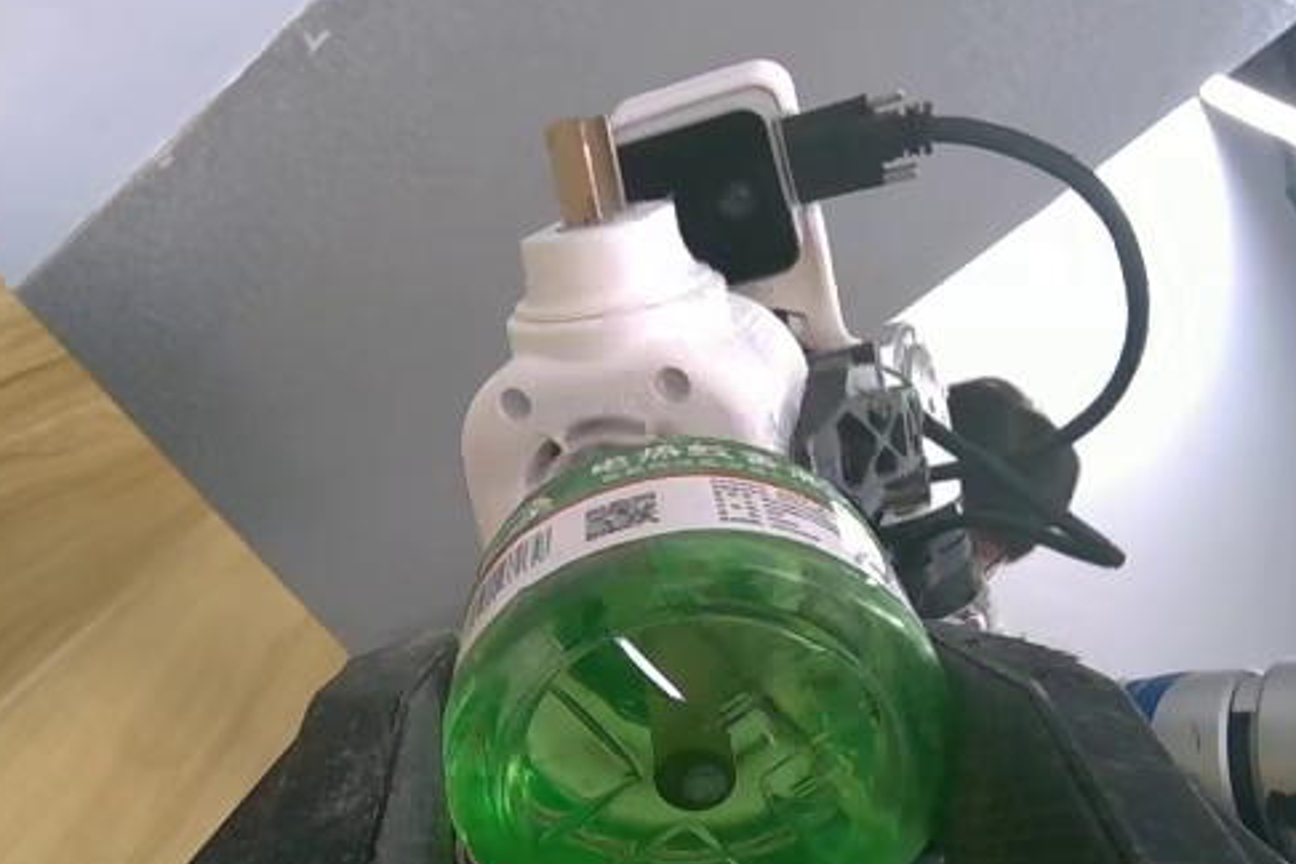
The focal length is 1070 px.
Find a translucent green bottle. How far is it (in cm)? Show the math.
Location: (694, 732)
Edges: (452, 700), (945, 700)
Size in the image = 945 - 452 = 493 px
Actual size ≈ 4.1 cm
Depth = focal length × actual size / size in the image = 1070 × 4.1 / 493 = 8.9 cm
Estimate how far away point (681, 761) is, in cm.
9.2
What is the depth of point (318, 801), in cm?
6.9
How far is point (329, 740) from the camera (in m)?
0.077
